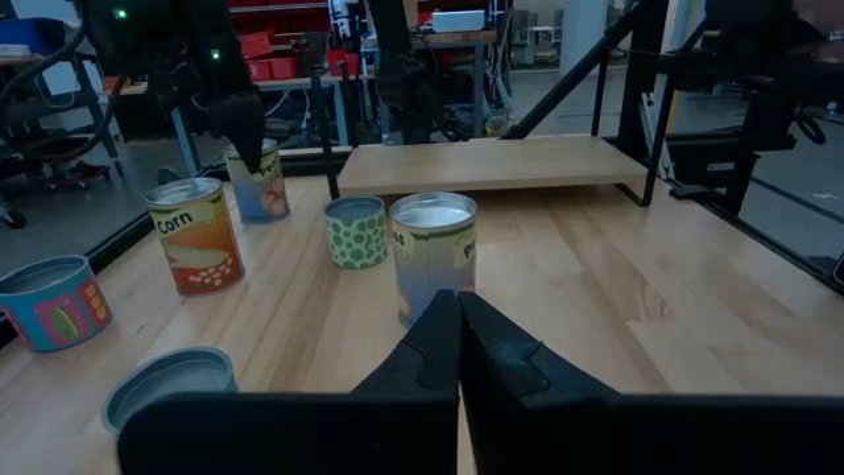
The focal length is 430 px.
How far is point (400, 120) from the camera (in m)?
0.702
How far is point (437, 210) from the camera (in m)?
0.312
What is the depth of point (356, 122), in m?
3.188
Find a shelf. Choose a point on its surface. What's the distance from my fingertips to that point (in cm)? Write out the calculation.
Where the fingertips would meet: at (464, 316), depth ≈ 11.0 cm
Shelf: at (488, 161), depth ≈ 62.0 cm
Forward = object depth − fingertip depth = 62.0 − 11.0 = 51.0 cm
Right of the fingertips ≈ 8.2 cm
Down from the fingertips ≈ -13.5 cm
Distance = √(forward² + right² + down²) = √(51.0² + 8.2² + (-13.5)²) = 53.4 cm
